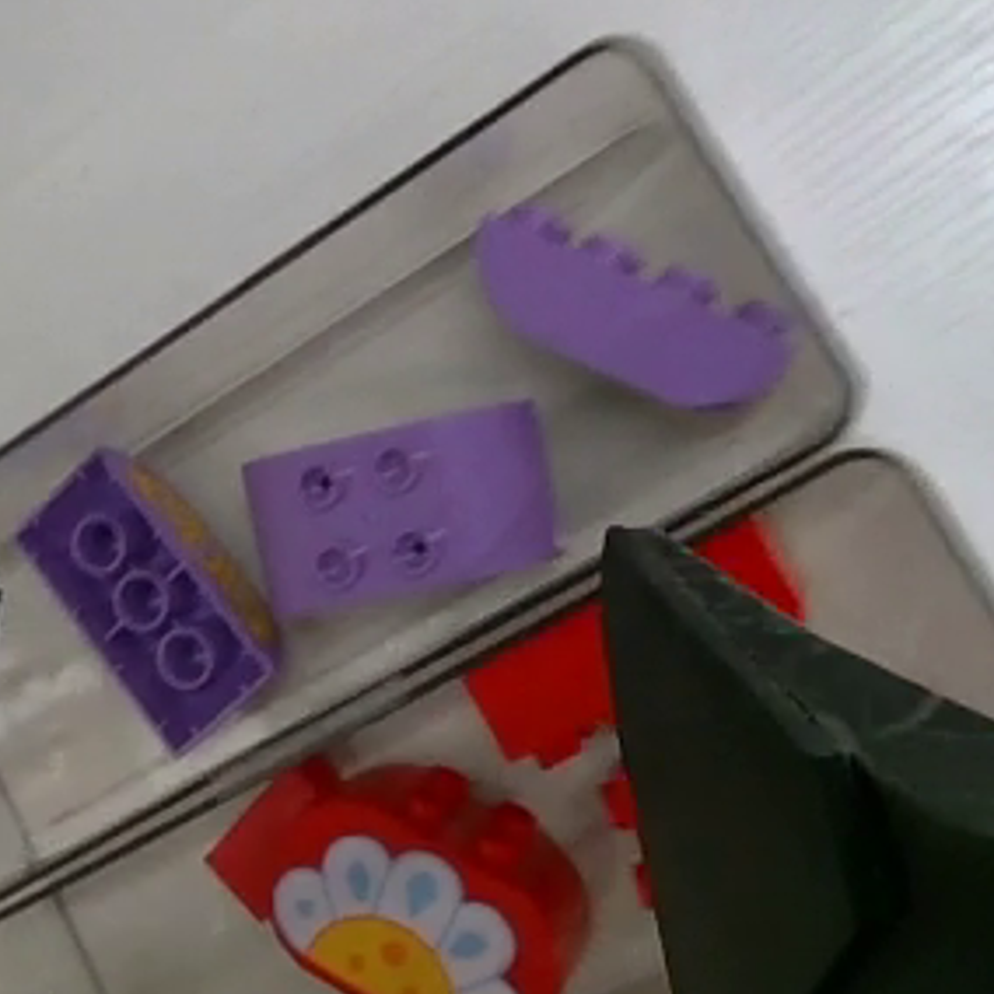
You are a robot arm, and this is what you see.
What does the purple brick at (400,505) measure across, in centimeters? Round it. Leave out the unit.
3
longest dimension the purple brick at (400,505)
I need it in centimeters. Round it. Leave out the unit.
6
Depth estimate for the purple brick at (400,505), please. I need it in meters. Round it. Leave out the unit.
0.26
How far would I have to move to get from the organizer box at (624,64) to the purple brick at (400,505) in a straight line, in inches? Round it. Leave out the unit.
4
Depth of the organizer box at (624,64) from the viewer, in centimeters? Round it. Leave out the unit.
29
